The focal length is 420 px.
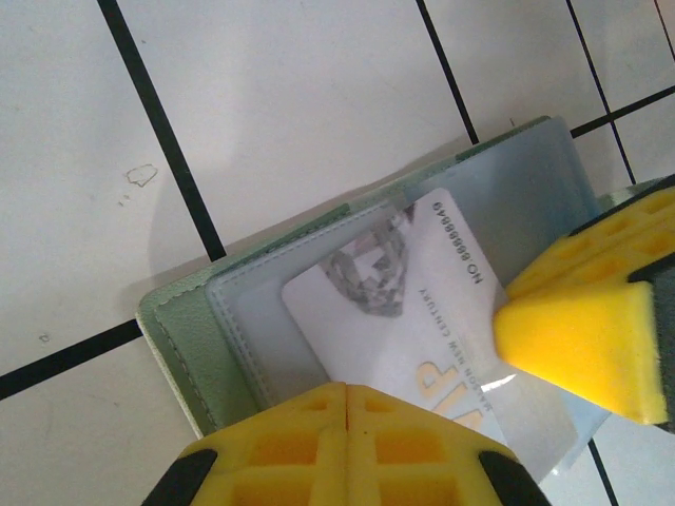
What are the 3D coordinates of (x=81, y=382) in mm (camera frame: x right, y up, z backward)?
(-49, -24, -79)

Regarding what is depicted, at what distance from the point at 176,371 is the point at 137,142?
50 mm

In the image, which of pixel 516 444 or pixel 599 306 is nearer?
pixel 599 306

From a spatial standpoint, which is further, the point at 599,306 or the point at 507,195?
the point at 507,195

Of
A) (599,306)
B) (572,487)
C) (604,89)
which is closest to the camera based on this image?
(599,306)

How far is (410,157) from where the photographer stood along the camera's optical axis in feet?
0.42

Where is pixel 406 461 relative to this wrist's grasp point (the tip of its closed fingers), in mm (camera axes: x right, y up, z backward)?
(11, -2, 21)

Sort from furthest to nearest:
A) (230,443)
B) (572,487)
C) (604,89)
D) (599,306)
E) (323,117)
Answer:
(604,89) → (572,487) → (323,117) → (599,306) → (230,443)

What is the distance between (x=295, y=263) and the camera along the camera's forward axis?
9.6 centimetres

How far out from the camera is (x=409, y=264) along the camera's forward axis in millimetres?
107

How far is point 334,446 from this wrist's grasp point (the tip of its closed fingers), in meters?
0.03

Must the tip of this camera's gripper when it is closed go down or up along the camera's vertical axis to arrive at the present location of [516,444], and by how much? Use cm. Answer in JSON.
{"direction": "down", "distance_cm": 1.9}

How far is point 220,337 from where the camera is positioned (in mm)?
88

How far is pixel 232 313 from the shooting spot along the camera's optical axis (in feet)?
0.29

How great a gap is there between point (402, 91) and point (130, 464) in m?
0.12

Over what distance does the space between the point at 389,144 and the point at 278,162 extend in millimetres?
38

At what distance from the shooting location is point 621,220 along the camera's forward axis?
114 millimetres

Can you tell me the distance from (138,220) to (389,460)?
0.07 m

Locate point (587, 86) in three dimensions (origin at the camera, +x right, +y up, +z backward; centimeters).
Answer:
(11.7, 7.8, -19.1)

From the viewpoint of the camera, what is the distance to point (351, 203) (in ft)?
0.37

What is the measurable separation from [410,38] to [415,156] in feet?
0.14

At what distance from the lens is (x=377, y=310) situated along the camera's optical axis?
0.10 metres

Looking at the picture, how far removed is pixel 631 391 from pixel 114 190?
0.389ft

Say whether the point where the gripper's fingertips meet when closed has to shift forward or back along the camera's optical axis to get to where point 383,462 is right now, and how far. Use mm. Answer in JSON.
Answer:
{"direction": "back", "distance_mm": 24}

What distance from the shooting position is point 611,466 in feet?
0.52

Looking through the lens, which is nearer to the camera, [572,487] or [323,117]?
[323,117]

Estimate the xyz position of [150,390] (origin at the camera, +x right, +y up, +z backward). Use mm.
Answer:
(-38, -28, -85)
